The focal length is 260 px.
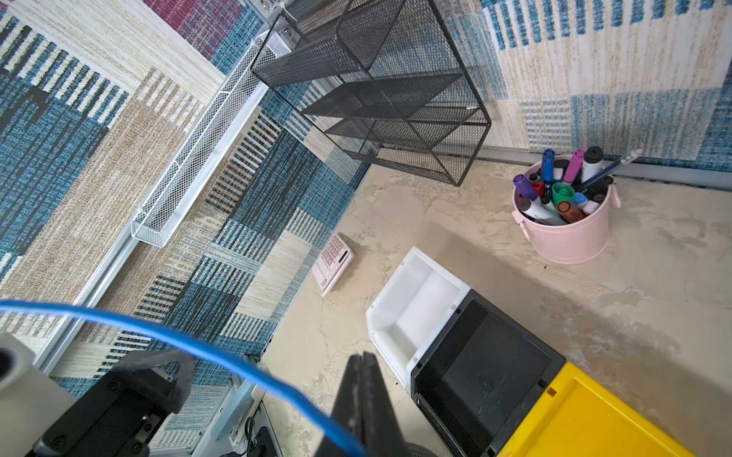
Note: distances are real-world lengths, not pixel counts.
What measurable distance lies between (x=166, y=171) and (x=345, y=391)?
602 millimetres

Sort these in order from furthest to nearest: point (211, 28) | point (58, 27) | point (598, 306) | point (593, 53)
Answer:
point (211, 28) → point (58, 27) → point (598, 306) → point (593, 53)

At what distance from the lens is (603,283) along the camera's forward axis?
33.3cm

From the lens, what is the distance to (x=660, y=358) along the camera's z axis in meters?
0.279

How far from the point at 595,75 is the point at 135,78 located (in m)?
0.731

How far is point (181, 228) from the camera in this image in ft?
1.920

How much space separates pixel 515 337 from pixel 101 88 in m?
0.780

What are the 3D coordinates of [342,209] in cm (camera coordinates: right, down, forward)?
(-6.3, -4.8, 83.6)

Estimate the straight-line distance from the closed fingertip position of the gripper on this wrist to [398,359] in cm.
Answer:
37.2

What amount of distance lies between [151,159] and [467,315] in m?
0.645

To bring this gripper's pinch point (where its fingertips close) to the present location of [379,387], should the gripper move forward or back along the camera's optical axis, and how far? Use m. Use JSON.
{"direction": "back", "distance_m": 0.020}

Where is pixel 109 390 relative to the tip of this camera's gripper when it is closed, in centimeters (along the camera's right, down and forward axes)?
(-20.9, 7.8, 11.9)

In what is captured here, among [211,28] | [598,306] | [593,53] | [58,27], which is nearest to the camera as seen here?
[593,53]

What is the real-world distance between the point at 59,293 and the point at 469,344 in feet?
2.478

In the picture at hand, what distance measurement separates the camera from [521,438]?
26.4cm

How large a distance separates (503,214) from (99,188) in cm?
75.0

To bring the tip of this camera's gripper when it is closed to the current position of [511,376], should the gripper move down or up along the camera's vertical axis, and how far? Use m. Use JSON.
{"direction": "down", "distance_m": 0.142}

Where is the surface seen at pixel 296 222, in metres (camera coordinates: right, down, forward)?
(-0.191, -0.008, 0.751)

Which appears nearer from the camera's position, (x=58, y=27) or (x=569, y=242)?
(x=569, y=242)

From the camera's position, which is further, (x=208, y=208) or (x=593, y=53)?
(x=208, y=208)

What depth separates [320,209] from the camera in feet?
2.575

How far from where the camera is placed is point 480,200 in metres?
0.494

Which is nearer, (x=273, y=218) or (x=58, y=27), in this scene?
(x=58, y=27)

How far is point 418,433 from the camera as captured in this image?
397mm

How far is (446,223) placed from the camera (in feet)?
1.705

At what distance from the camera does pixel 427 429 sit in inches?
15.43

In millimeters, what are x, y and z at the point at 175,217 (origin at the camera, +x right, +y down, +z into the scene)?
(-364, -14, 500)
